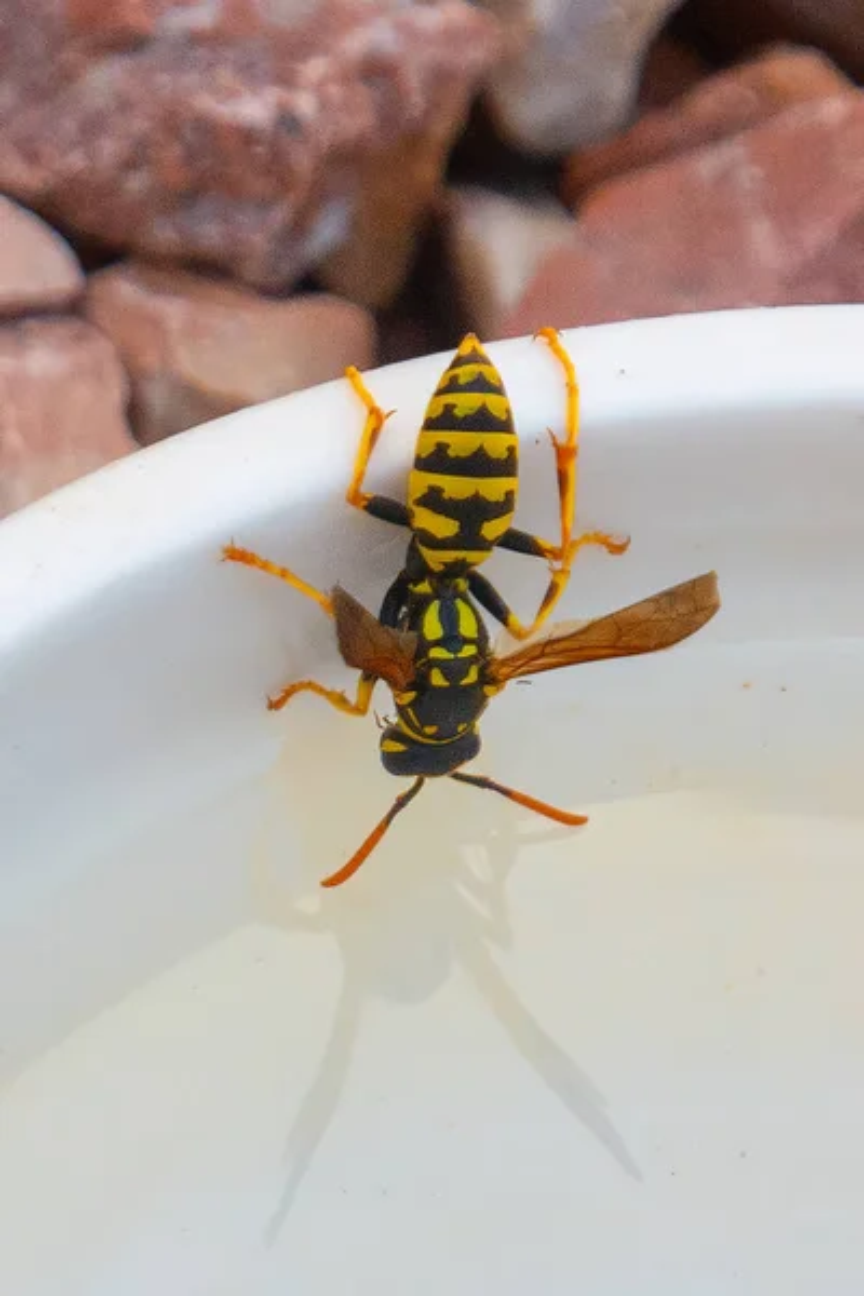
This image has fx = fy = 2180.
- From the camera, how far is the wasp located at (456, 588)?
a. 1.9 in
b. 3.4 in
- b. 3.4 in
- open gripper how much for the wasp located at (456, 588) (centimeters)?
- 1.8 cm
